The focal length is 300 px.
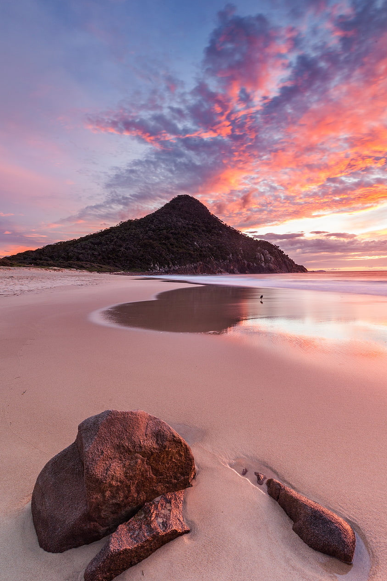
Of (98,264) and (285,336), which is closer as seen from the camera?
(285,336)

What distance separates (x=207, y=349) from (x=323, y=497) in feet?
11.5

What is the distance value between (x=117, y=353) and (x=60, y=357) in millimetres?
871

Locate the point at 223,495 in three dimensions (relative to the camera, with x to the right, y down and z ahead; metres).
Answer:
(0.20, 1.36, 2.06)

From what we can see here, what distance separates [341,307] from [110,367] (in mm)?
9670

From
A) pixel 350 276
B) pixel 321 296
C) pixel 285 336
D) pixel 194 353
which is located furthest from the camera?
pixel 350 276

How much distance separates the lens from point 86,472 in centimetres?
172

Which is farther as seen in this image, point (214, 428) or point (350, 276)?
point (350, 276)

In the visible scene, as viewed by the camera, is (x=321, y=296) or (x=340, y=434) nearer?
(x=340, y=434)

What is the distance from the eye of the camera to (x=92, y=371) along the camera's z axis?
423cm

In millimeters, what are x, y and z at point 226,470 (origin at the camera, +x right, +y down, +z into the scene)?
(248, 1347, 2313)

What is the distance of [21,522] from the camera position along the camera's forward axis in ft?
5.97

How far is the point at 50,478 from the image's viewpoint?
6.23 ft

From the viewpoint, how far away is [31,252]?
257 feet

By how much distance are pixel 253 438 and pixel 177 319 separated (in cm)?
602

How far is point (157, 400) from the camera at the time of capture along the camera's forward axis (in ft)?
11.2

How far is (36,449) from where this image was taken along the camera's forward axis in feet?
8.34

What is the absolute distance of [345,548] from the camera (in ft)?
5.34

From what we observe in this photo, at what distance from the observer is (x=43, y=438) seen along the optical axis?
2687mm

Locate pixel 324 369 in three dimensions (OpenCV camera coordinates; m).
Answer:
(1.92, 1.15, 4.41)

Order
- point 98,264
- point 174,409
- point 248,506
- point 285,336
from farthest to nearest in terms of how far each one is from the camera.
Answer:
point 98,264
point 285,336
point 174,409
point 248,506

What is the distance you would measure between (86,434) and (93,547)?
55 cm

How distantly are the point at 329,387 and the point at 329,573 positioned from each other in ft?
8.09
